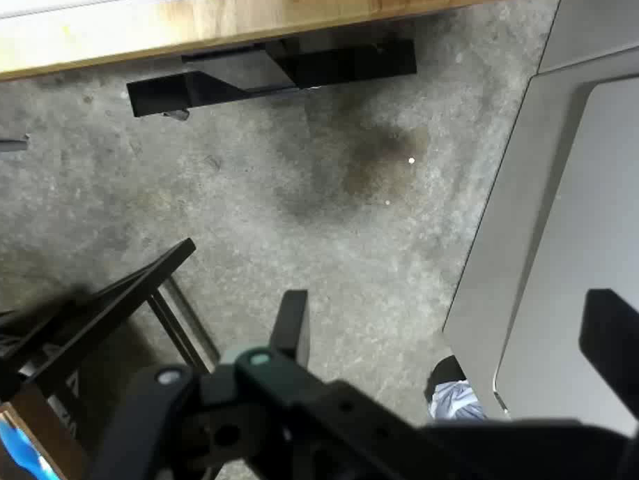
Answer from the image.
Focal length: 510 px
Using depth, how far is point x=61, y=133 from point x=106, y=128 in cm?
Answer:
11 cm
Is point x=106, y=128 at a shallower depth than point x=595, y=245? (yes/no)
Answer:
no
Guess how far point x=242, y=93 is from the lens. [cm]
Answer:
117 cm
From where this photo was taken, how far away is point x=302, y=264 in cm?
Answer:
135 cm
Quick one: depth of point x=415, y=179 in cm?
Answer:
129 cm
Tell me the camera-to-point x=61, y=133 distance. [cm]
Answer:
130 cm
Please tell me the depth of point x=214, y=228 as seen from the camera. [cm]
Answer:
134 cm
